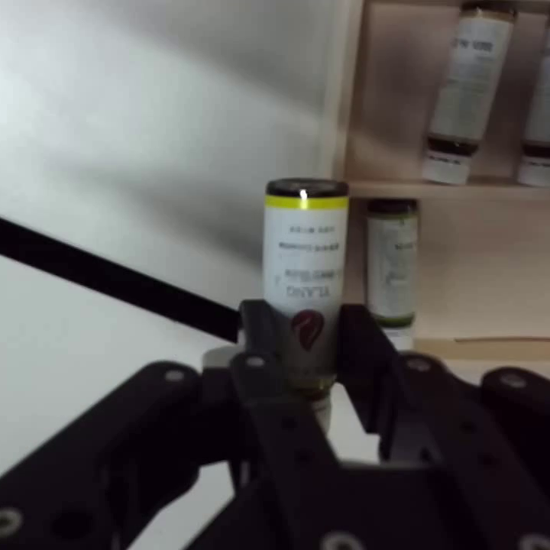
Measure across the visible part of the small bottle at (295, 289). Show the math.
Actual size ≈ 2.3 cm
Endpoints: (264, 287), (342, 292)
Size in pixels = √((342 − 264)² + (292 − 287)²) = 78 px
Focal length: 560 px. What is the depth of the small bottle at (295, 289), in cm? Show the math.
Depth = focal length × actual size / size in pixels = 560 × 2.3 / 78 = 16.5 cm
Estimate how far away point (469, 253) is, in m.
0.302
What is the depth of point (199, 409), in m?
0.118
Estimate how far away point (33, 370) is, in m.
0.309
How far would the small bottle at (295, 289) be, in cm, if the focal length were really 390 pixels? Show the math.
Depth = focal length × actual size / size in pixels = 390 × 2.3 / 78 = 11.5 cm
